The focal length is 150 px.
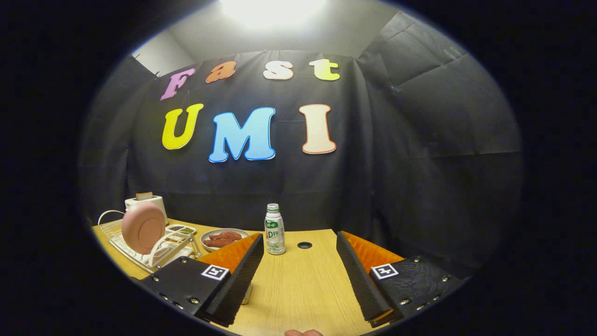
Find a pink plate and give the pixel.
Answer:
(143, 227)

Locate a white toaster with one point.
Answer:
[145, 201]

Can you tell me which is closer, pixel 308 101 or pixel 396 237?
pixel 396 237

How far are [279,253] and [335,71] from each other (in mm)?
1132

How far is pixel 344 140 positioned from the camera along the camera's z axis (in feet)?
2.38

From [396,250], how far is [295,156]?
69.9 centimetres

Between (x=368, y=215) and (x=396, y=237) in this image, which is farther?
(x=368, y=215)

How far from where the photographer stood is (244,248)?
109 mm

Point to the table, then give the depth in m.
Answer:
(298, 284), 0.277 m

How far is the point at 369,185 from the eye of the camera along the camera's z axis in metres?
0.74

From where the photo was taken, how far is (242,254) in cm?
9.7

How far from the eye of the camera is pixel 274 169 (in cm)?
69.2

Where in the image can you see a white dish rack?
[154, 254]

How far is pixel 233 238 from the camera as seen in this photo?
500 mm

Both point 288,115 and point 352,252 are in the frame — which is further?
point 288,115

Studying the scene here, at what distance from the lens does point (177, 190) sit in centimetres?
62.8

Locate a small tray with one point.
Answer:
[182,229]

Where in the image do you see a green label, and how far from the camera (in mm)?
(274, 229), 424 mm

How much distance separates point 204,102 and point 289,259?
99.0 cm

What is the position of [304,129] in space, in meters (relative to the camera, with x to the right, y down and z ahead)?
(0.007, -0.247, 0.711)

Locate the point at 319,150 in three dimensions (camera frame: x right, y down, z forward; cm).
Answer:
(8.0, -12.6, 71.3)

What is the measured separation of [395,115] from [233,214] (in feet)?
3.07

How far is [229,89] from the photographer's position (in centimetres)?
68.5
